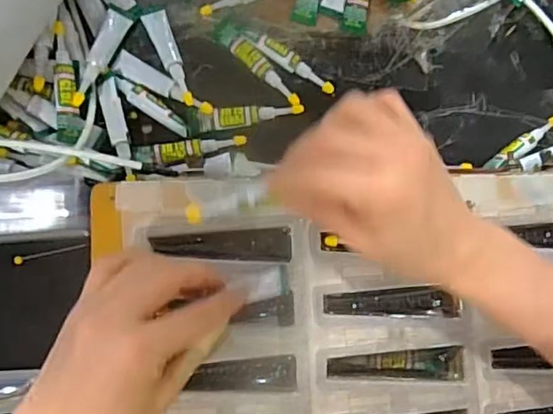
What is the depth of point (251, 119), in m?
0.412
